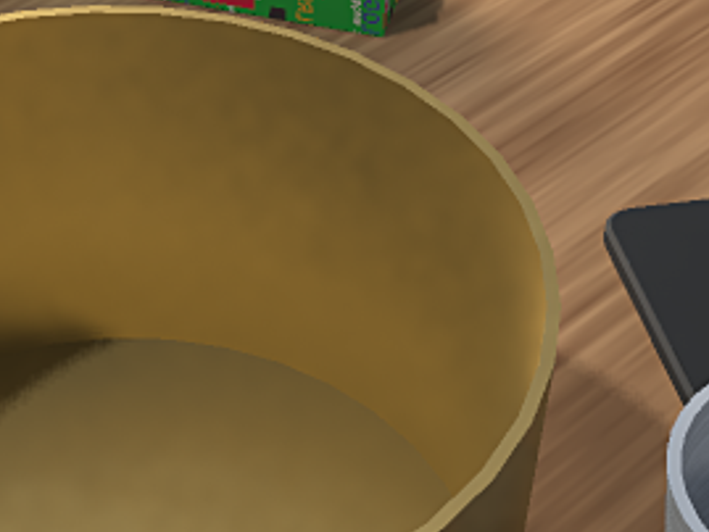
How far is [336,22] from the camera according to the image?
2.239 ft

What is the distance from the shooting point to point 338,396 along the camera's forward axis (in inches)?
21.51

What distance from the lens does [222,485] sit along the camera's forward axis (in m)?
0.520

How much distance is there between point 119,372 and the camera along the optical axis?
55.0cm

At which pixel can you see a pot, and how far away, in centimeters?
(43, 414), 53.7 centimeters

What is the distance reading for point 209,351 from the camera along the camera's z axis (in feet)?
1.830

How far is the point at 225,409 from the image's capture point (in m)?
0.541
